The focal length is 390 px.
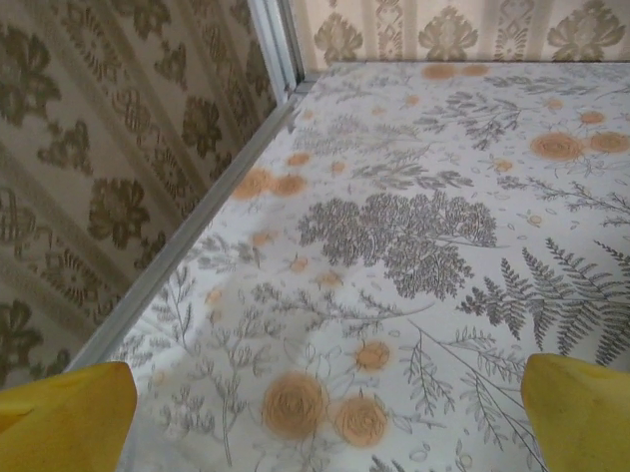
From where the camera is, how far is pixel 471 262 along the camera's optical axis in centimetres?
27.4

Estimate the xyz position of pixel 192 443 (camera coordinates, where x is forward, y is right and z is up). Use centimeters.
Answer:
(22.9, -7.3, -12.3)

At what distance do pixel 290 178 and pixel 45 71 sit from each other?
0.209 m

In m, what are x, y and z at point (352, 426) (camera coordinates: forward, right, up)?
(0.218, 0.021, -0.107)

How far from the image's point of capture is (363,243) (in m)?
0.305

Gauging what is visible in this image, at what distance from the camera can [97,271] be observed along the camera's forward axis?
35.6 cm

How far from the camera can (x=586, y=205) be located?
0.288 meters

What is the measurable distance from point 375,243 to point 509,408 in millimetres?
142

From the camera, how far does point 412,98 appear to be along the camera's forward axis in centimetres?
43.2

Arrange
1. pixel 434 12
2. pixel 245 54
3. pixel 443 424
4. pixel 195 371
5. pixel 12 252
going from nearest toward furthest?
pixel 443 424 → pixel 195 371 → pixel 12 252 → pixel 434 12 → pixel 245 54

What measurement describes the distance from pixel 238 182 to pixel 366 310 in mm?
213

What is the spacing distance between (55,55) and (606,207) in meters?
0.430

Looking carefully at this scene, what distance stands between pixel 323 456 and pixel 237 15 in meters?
0.477

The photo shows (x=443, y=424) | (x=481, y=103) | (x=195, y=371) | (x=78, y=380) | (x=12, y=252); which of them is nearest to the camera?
(x=78, y=380)

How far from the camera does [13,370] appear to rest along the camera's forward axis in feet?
0.997

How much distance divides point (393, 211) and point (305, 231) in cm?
7.6

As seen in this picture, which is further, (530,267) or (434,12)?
(434,12)

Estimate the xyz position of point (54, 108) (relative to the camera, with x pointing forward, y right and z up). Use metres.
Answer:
(0.300, -0.201, 0.099)

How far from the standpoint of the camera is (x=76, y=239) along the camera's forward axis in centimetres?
33.3

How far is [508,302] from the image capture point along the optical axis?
0.815ft

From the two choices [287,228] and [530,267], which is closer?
[530,267]

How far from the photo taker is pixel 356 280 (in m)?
0.283

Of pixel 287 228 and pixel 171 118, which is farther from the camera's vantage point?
pixel 171 118
